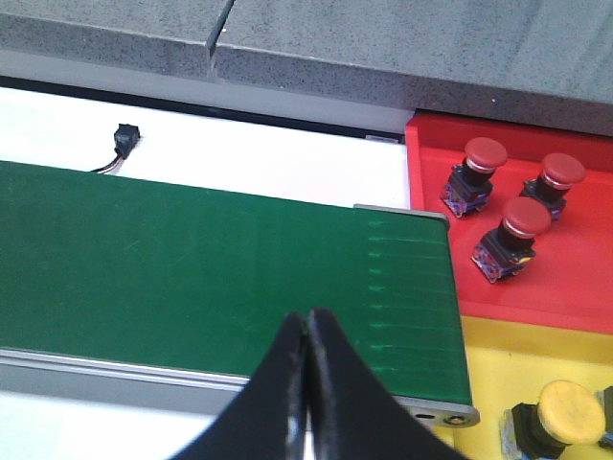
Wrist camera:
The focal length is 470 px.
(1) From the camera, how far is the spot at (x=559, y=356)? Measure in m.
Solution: 0.382 meters
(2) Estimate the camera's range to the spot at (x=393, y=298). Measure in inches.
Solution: 12.9 inches
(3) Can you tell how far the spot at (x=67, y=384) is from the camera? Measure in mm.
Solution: 308 millimeters
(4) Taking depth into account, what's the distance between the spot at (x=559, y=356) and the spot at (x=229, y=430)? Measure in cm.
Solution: 39.1 centimeters
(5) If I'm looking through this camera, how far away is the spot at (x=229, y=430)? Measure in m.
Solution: 0.067 meters
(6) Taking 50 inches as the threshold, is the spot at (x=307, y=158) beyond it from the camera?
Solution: no
